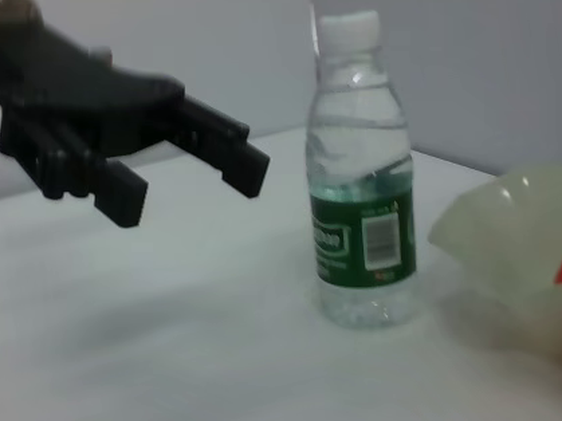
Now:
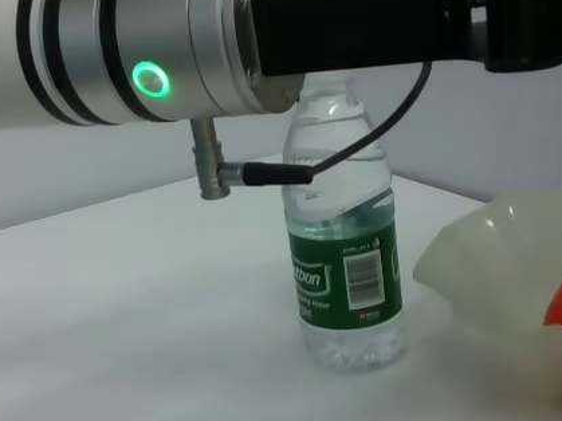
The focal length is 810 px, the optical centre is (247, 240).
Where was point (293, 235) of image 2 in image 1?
[313, 196]
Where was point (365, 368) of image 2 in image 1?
[379, 326]
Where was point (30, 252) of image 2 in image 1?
[55, 215]
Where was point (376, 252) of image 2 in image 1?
[393, 216]
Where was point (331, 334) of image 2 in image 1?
[348, 293]
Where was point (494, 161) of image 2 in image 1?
[510, 135]
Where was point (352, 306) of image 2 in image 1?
[368, 266]
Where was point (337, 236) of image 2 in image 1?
[355, 199]
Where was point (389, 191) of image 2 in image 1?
[408, 158]
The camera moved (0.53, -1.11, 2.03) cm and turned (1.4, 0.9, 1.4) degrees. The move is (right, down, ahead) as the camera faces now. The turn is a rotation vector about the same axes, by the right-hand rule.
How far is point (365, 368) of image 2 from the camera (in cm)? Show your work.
Same point in image 1: (379, 326)
Lens distortion: small
Corrected for the turn = (379, 326) rotated by (-1.4, -0.9, -1.4) degrees = (369, 343)
Parallax in y = 343 - 368 = -25 px
Pixels from centre = 343 - 240 = 103 px
Depth = (focal length × move down - pixels from centre × move ahead) / parallax = (810 × (-1.11) - 103 × 2.03) / (-25) = (-899.1 - 209.09) / (-25) = -1108.19 / (-25) = 44.3 cm
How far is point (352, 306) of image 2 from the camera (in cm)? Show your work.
Same point in image 1: (368, 266)
Lens distortion: small
Corrected for the turn = (368, 266) rotated by (-1.4, -0.9, -1.4) degrees = (356, 283)
Parallax in y = 283 - 306 = -23 px
Pixels from centre = 283 - 240 = 43 px
Depth = (focal length × move down - pixels from centre × move ahead) / parallax = (810 × (-1.11) - 43 × 2.03) / (-23) = (-899.1 - 87.29) / (-23) = -986.39 / (-23) = 42.9 cm
